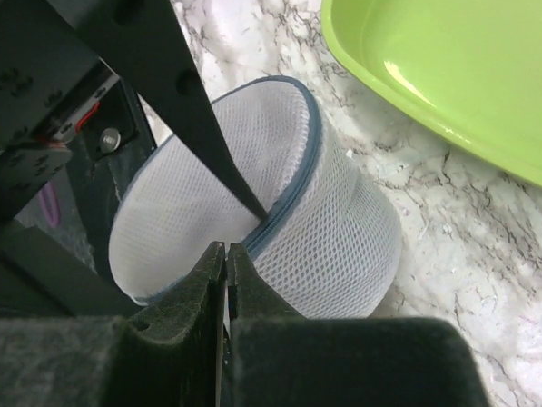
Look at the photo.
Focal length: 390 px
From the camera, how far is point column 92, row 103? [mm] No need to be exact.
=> 157
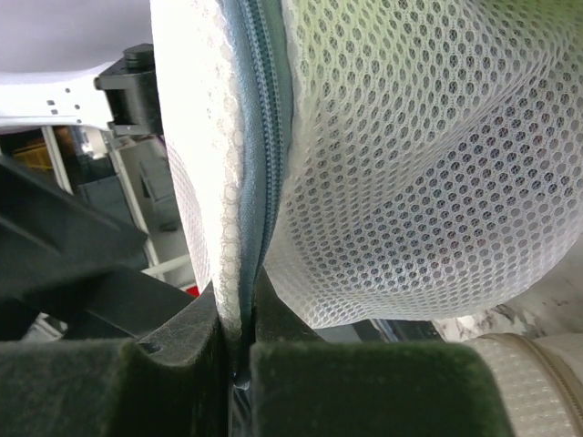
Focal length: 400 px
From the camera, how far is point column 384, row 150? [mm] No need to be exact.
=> 117
